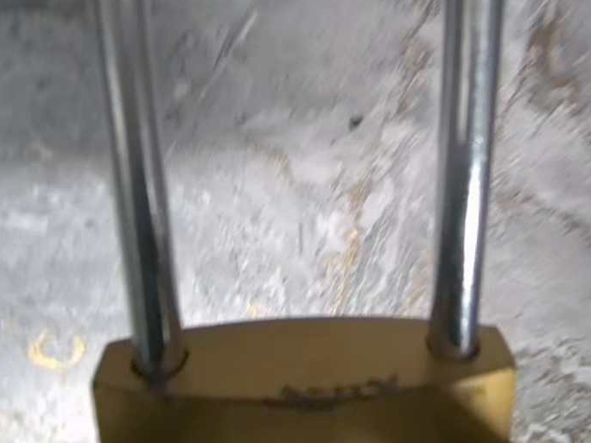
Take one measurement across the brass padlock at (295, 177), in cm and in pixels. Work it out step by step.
True size: about 5.1 cm
Edges: (115, 181), (489, 174)
Size in the image = sqrt((489 - 115)^2 + (181 - 174)^2) = 374 px
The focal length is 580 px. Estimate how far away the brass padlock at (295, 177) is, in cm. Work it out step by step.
Depth = focal length * true size / size in the image = 580 * 5.1 / 374 = 7.9 cm
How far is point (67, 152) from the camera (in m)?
0.162
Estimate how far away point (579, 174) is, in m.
0.211
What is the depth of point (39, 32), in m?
0.156
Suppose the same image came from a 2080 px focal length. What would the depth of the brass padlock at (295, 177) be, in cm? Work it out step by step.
Depth = focal length * true size / size in the image = 2080 * 5.1 / 374 = 28.4 cm
